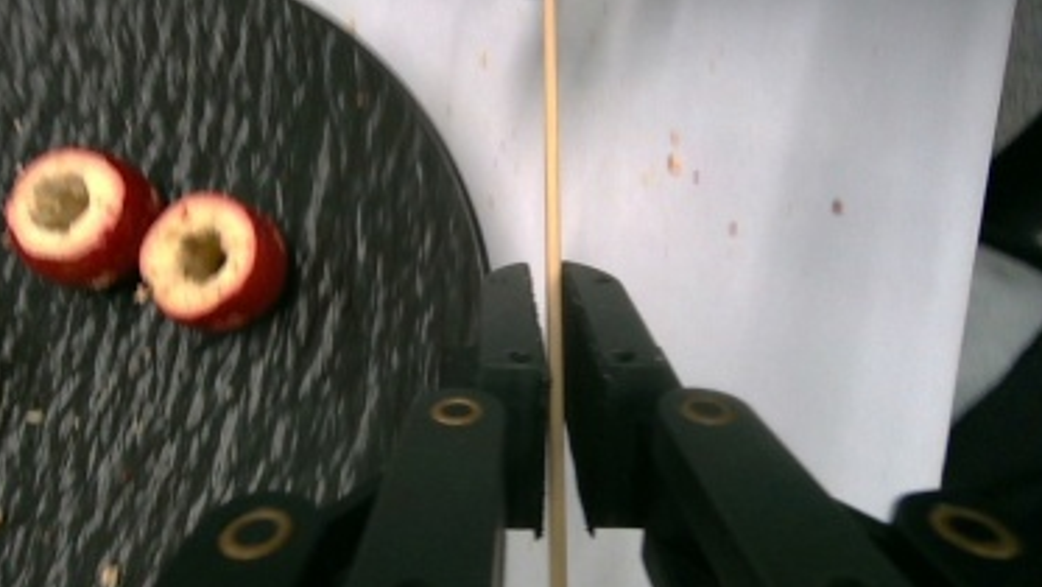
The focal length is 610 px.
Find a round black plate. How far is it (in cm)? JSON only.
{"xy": [104, 420], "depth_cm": 13.6}
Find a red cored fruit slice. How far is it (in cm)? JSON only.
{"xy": [82, 202], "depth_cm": 13.6}
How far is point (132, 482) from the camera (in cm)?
13.2
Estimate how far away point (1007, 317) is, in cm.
22.7
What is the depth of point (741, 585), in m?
0.05
